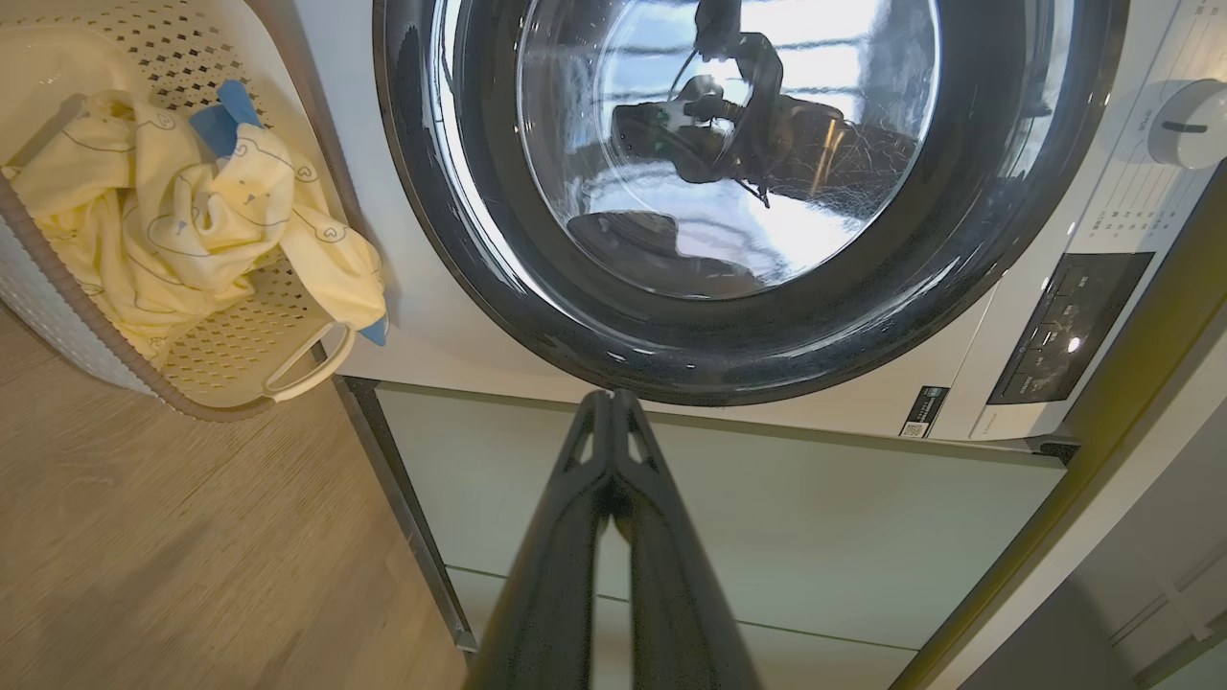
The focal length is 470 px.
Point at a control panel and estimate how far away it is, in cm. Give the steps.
Position in the image: (1064, 330)
Opposite edges: (1021, 404), (1109, 253)
Apparent size = √((1109 − 1021)² + (404 − 253)²) = 175 px
Real size ≈ 14.5 cm
Depth = focal length × real size / apparent size = 470 × 14.5 / 175 = 38.9 cm
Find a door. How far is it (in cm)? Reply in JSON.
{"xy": [729, 193], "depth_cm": 38.2}
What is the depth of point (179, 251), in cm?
30.5
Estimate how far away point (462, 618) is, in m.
0.924
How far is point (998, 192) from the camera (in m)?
0.316
